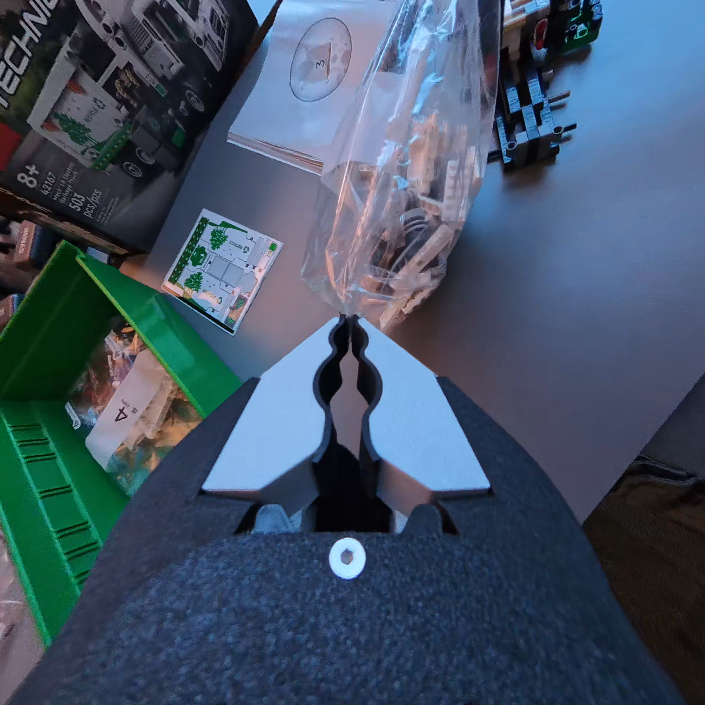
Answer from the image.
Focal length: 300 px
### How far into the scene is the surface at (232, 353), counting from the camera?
32.9 cm.

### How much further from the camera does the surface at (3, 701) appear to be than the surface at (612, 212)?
15.5 cm.

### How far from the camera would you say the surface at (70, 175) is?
31.2 cm.

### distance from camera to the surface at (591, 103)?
24.3 cm.

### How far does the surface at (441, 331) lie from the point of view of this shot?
25.4 cm.

